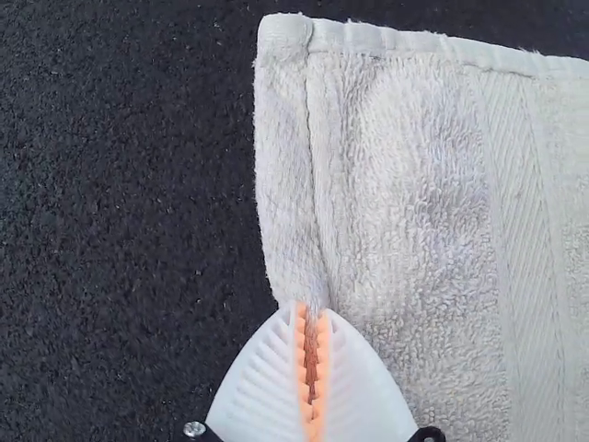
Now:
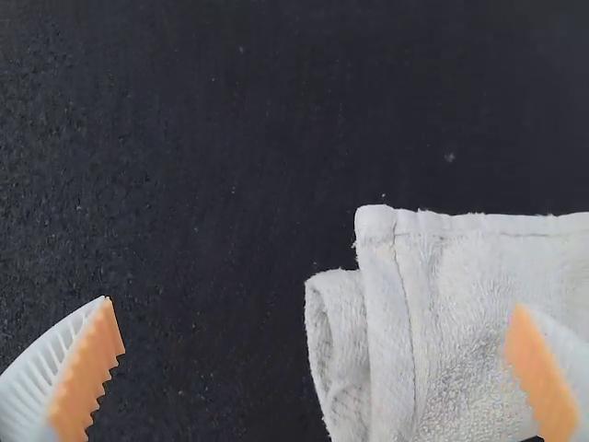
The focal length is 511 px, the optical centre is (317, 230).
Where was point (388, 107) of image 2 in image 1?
out of view
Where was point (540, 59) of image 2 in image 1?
out of view
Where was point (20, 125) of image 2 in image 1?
out of view
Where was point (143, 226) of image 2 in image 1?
out of view
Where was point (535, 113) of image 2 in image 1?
out of view
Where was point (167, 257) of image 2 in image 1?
out of view
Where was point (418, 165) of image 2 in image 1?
out of view
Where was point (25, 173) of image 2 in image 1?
out of view
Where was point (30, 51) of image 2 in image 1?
out of view
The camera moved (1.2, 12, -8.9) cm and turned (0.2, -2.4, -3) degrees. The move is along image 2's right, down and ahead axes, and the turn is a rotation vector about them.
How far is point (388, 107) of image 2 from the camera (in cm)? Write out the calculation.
Same point in image 1: out of view, so can't triangulate
Estimated depth ≈ 20.5 cm
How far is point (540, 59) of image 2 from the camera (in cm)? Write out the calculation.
Same point in image 1: out of view, so can't triangulate
Estimated depth ≈ 22.8 cm
